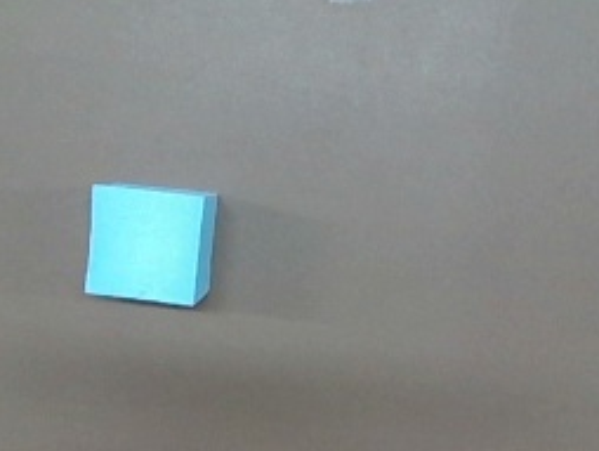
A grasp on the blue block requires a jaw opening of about 7 centimeters.
